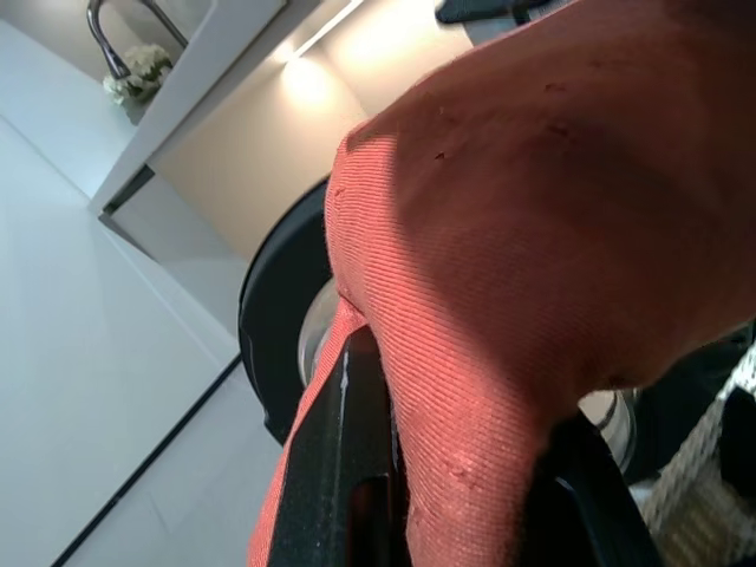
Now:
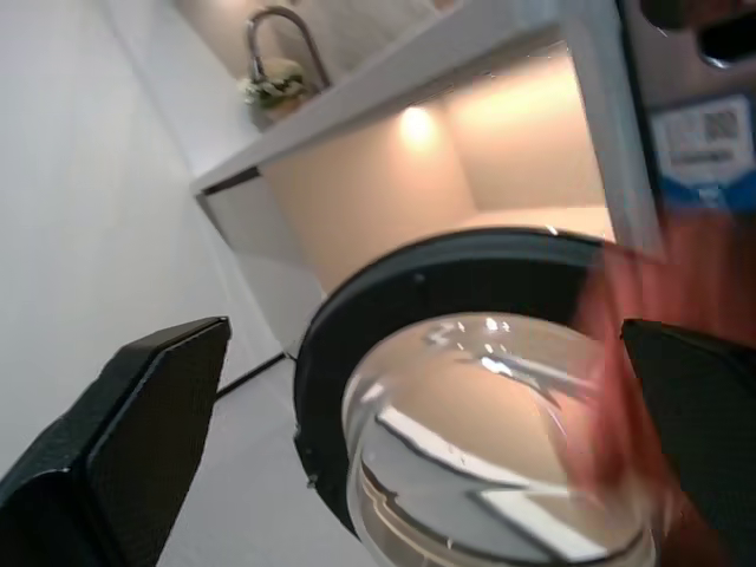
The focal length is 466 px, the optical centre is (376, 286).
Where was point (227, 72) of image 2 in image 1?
[87, 77]
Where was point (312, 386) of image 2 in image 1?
[261, 365]
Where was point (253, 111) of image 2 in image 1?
[128, 111]
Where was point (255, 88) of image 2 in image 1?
[121, 84]
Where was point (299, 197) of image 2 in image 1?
[202, 185]
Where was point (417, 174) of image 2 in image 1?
[317, 127]
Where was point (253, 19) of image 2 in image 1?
[90, 7]
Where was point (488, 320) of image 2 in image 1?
hidden
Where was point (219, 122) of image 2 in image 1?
[96, 133]
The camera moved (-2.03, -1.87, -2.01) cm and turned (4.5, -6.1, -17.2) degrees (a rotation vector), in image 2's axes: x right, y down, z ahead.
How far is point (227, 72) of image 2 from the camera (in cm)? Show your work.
Match in image 1: (87, 77)
Lens distortion: small
Without the rotation = (87, 77) rotated by (-4.5, 6.1, 17.2) degrees = (221, 66)
Shift in x = 221 - 227 = -6 px, too small to triangulate
Depth ≈ 159.9 cm
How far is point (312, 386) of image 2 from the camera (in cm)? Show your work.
Match in image 1: (261, 365)
Lens distortion: small
Without the rotation = (261, 365) rotated by (-4.5, 6.1, 17.2) degrees = (287, 370)
Shift in x = 287 - 312 = -25 px
Pixels from centre = 287 - 376 = -89 px
Depth = (focal length * move right - pixels from centre * move ahead) / shift = (466 * (-2.03) - (-89) * (-2.01)) / (-25) = (-945.98 - 178.89) / (-25) = -1124.87 / (-25) = 45.0 cm
